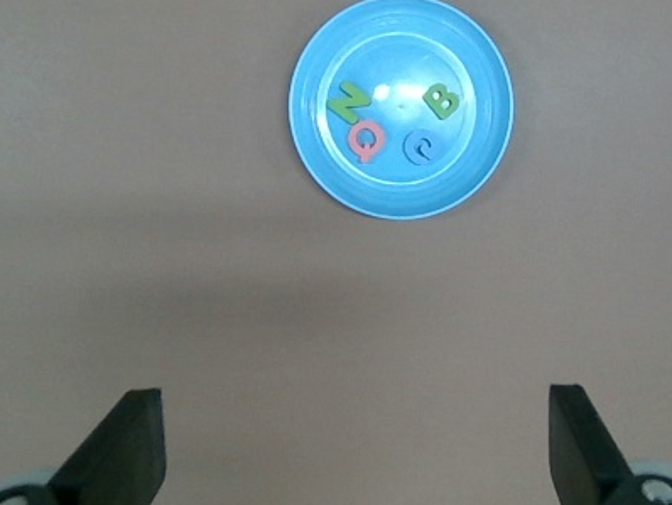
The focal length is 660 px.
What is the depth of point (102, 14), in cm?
59.4
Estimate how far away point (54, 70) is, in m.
0.595
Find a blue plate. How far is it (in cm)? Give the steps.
Location: (401, 85)
Opposite edges: (289, 107), (512, 107)
Size in pixels = 512 - 289 = 223 px
True size ≈ 19.7 cm
Distance from the camera = focal length × true size / size in pixels = 660 × 19.7 / 223 = 58.3 cm
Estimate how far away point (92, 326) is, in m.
0.603
